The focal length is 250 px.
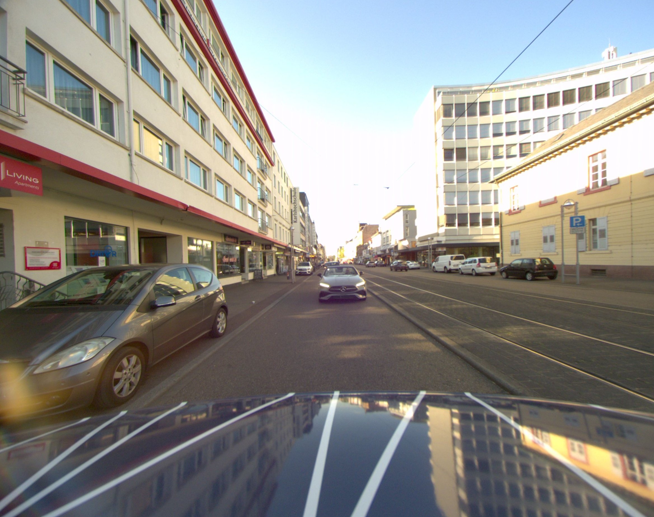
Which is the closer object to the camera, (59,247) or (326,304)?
(59,247)

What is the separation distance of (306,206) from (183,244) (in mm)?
59644

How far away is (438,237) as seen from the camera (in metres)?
35.4

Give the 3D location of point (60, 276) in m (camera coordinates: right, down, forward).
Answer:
(-6.37, 0.44, 6.39)

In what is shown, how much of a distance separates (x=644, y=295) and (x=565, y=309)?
19.6ft

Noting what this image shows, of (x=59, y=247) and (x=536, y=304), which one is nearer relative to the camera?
(x=59, y=247)

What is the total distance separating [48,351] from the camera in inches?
103

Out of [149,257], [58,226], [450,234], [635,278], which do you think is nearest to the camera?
[58,226]

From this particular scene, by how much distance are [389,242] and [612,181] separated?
191ft

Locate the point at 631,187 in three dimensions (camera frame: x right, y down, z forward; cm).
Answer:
(1672, -388, 1332)

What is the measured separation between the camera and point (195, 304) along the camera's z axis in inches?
180

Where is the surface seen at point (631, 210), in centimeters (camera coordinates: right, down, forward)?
(1672, -262, 1330)

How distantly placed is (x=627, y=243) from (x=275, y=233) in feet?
94.0

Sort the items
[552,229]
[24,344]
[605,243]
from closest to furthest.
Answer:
1. [24,344]
2. [605,243]
3. [552,229]

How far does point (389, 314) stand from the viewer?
25.2 ft

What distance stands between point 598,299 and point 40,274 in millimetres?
16995

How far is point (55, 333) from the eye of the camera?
9.27 ft

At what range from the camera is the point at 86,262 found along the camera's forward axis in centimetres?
874

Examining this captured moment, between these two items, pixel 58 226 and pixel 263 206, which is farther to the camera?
pixel 263 206

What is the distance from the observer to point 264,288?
16.5 metres

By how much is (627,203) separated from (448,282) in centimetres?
1025

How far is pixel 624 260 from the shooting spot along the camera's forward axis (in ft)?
44.9

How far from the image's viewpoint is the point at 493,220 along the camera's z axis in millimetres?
36224
